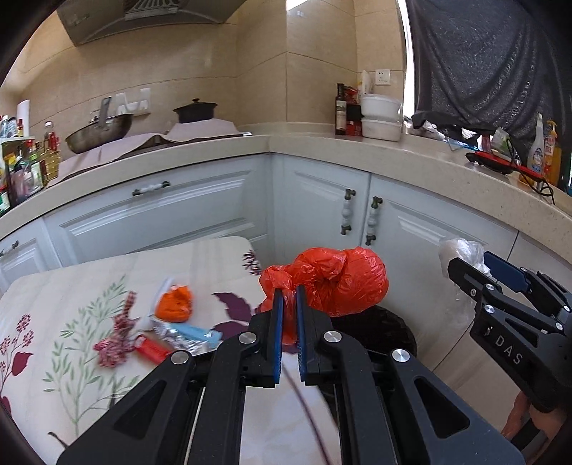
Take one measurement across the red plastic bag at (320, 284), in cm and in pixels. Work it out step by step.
True size ≈ 4.5 cm
Edges: (305, 251), (336, 316)
Size in the image = √((336 - 305)² + (316 - 251)²) = 72 px
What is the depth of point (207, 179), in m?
0.634
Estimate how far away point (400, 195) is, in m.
0.406
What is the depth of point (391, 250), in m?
0.468
